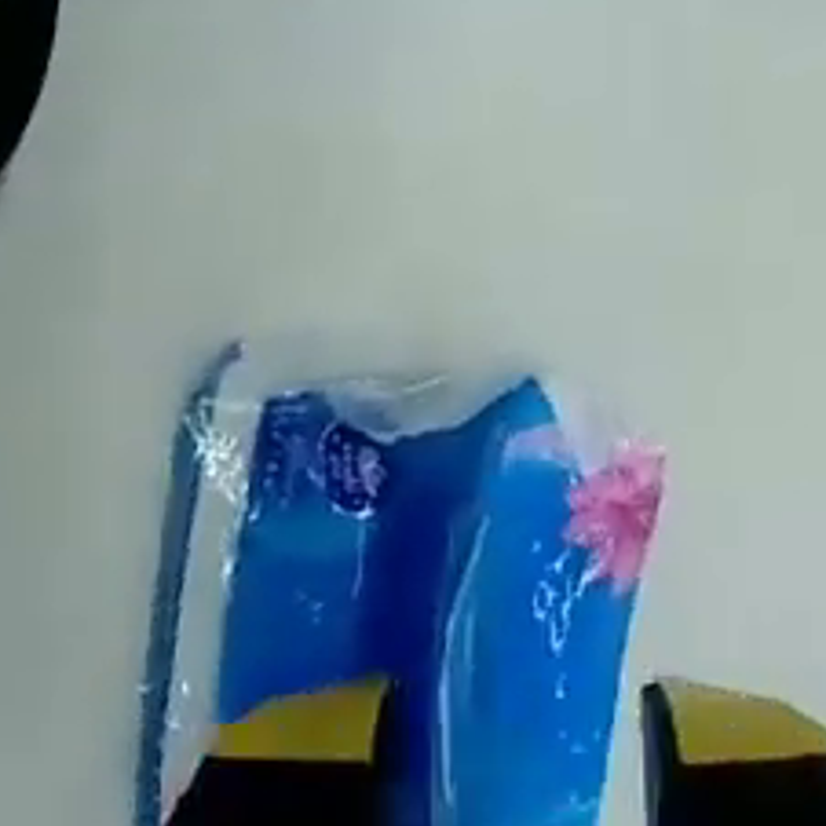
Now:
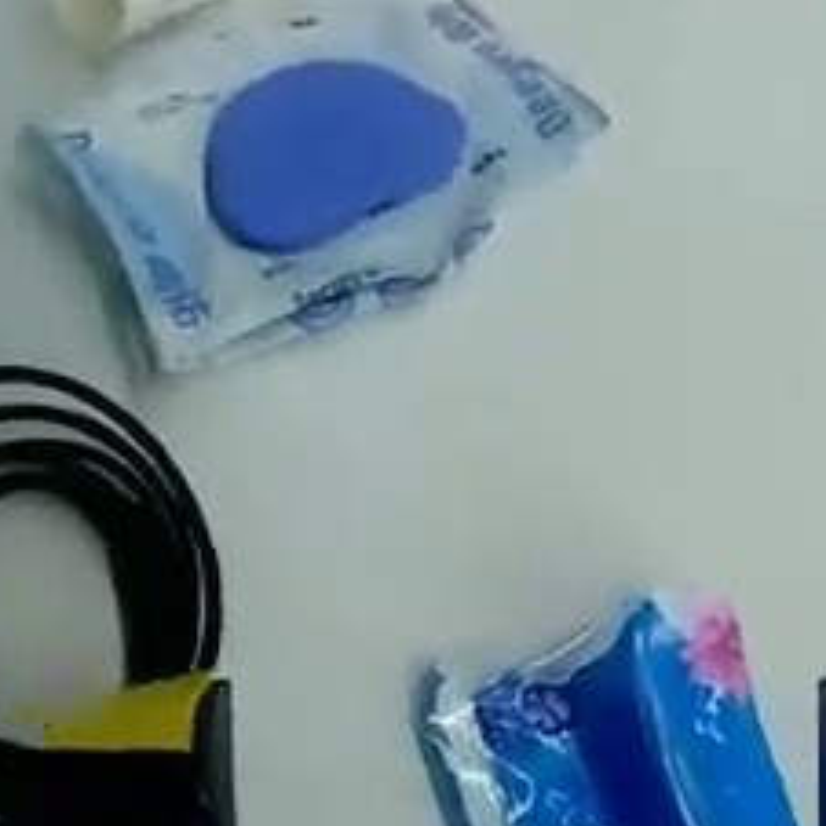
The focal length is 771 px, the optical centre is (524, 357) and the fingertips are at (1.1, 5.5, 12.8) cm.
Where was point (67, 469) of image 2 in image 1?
out of view
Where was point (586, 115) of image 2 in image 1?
out of view
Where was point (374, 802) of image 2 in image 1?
[93, 470]
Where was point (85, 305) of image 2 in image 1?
out of view
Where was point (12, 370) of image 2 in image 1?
out of view
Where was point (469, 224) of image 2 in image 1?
out of view
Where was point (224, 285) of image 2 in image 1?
out of view
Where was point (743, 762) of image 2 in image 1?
[577, 680]
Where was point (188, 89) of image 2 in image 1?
out of view
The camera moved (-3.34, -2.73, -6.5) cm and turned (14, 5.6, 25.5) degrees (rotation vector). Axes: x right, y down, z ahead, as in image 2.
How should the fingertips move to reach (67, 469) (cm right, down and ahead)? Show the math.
Same point in image 1: out of view, so can't triangulate
Depth ≈ 18.0 cm
Right of the camera ≈ -12.3 cm
Down from the camera ≈ 3.0 cm
From the fingertips = (right, down, depth) - fingertips = (-12.3, 3.0, 18.0) - (1.1, 5.5, 12.8) = (-13.4, -2.5, 5.2) cm
If I closed now, would that point be between the fingertips? no
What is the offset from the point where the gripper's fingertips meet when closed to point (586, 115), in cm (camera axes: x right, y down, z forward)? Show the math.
Same point in image 1: out of view, so can't triangulate
Depth ≈ 32.3 cm
Right of the camera ≈ 2.7 cm
Down from the camera ≈ -10.5 cm
From the fingertips = (right, down, depth) - fingertips = (2.7, -10.5, 32.3) - (1.1, 5.5, 12.8) = (1.6, -16.0, 19.5) cm
If I closed now, would that point be between the fingertips? no
